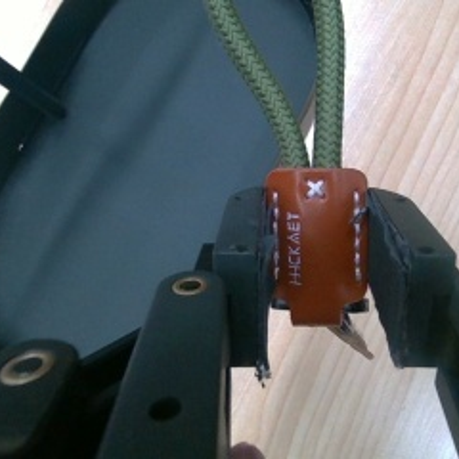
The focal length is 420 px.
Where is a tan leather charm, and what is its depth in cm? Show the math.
Location: (314, 196)
Edges: (316, 169), (316, 324)
Size in the image = 324 - 169 = 155 px
Real size ≈ 3.7 cm
Distance = focal length · real size / size in the image = 420 · 3.7 / 155 = 10.0 cm
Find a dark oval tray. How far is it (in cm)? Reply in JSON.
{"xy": [83, 207], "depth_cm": 26.1}
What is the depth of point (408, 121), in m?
0.26
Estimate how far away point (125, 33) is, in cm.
27.0
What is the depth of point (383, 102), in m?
0.27
